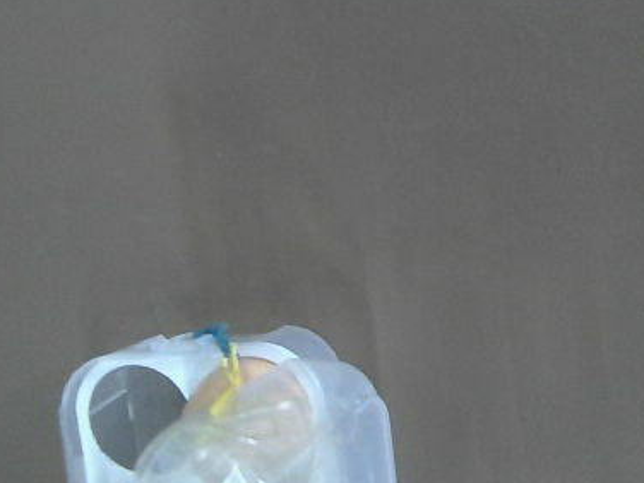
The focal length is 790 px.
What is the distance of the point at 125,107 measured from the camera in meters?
0.331

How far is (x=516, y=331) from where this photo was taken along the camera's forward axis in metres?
0.296

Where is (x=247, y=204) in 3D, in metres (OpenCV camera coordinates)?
(-0.030, -0.015, 0.321)

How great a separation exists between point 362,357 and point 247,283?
2.16 inches

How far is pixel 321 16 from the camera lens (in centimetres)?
30.1

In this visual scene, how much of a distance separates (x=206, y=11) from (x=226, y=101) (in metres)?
0.037

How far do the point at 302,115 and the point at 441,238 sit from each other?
0.237 feet

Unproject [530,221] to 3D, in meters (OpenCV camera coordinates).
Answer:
(0.077, -0.007, 0.289)

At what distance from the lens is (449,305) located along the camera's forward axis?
302mm

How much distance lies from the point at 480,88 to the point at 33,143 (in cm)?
19.1

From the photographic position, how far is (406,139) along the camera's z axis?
0.977 feet

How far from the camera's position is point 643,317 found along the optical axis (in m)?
0.281

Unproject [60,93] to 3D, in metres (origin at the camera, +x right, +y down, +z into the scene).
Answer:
(-0.109, -0.062, 0.339)

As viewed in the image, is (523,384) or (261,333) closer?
(523,384)

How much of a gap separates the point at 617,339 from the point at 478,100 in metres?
0.102

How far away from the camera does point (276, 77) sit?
1.017ft

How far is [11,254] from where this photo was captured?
35.7 cm

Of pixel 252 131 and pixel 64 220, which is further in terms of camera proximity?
pixel 64 220

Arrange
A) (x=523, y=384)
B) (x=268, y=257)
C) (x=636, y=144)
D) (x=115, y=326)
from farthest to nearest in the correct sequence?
(x=115, y=326) → (x=268, y=257) → (x=523, y=384) → (x=636, y=144)

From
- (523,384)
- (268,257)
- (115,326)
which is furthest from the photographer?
(115,326)

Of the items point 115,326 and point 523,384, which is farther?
point 115,326

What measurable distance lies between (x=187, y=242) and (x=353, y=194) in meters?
0.073

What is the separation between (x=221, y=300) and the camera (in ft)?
1.083
